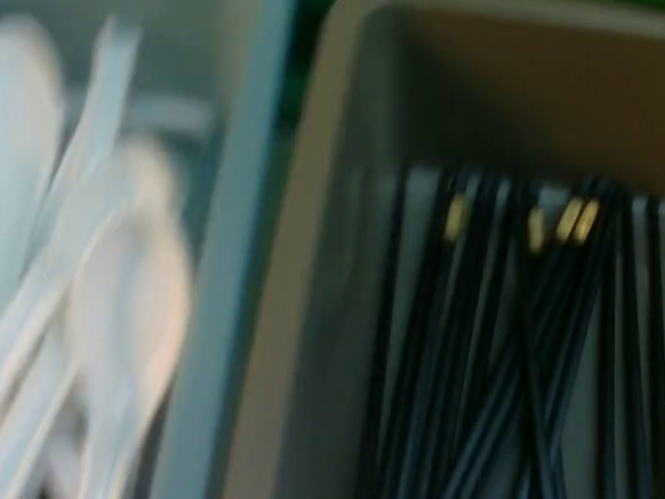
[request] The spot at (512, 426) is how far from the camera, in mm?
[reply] 333 mm
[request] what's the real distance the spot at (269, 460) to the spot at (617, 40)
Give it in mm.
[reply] 206 mm
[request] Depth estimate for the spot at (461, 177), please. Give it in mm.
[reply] 399 mm
